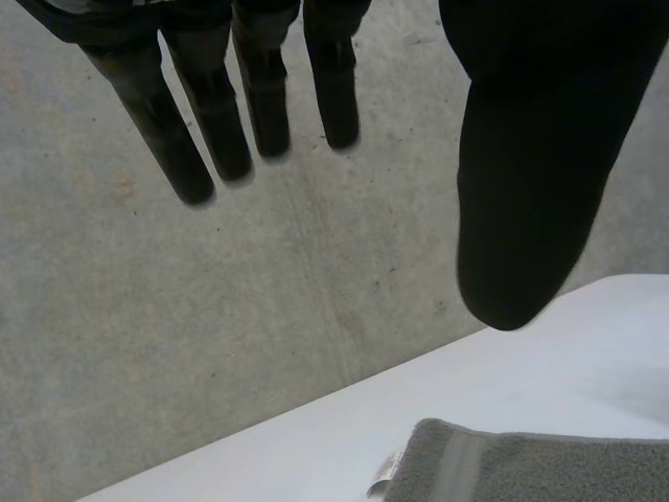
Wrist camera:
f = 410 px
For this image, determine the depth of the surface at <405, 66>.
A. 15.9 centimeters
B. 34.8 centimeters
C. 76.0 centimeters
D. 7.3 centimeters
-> C. 76.0 centimeters
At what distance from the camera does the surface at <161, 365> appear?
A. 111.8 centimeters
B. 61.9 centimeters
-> B. 61.9 centimeters
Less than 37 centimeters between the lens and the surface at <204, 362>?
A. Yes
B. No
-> B. No
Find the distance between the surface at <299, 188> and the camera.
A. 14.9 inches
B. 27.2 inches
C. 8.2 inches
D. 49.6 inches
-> B. 27.2 inches
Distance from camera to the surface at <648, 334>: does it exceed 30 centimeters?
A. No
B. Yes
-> B. Yes
